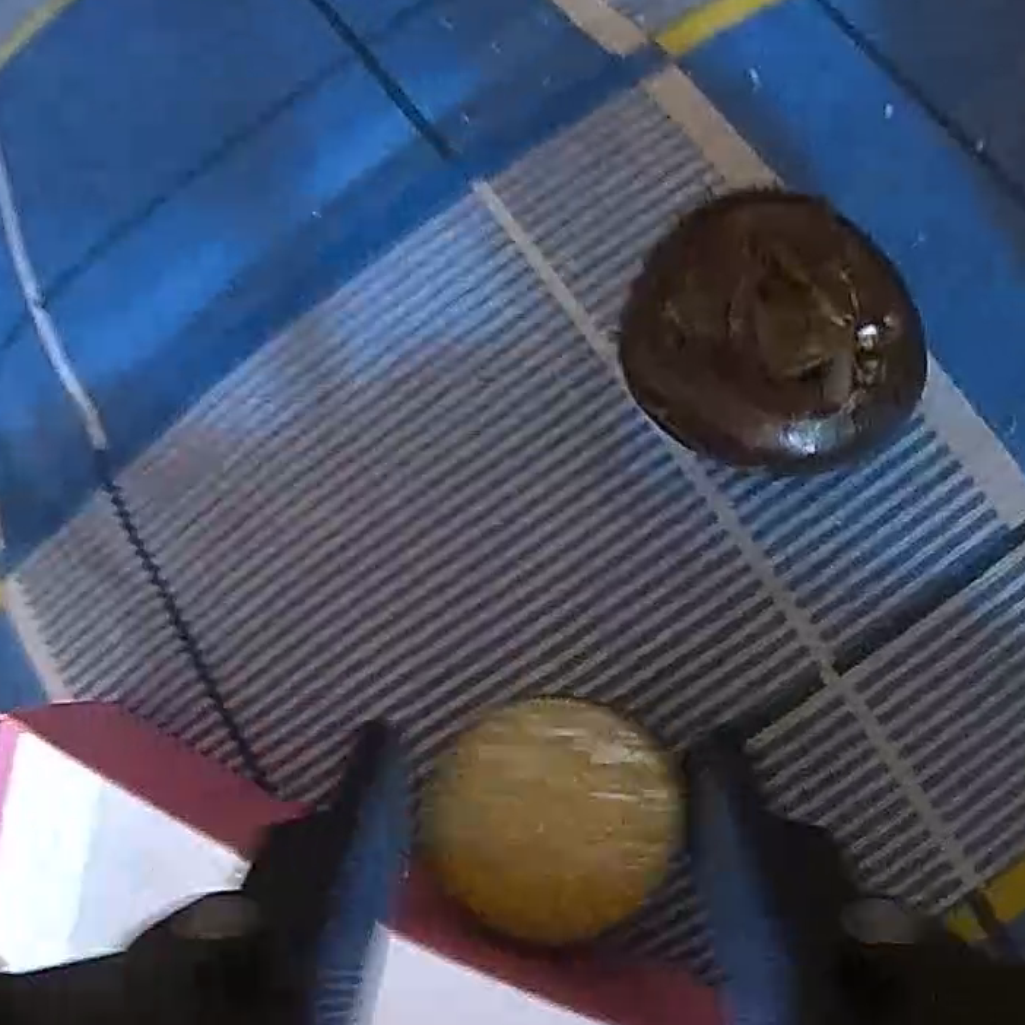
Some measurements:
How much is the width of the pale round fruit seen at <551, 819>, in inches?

1.4 inches

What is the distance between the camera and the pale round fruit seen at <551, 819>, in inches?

4.6 inches

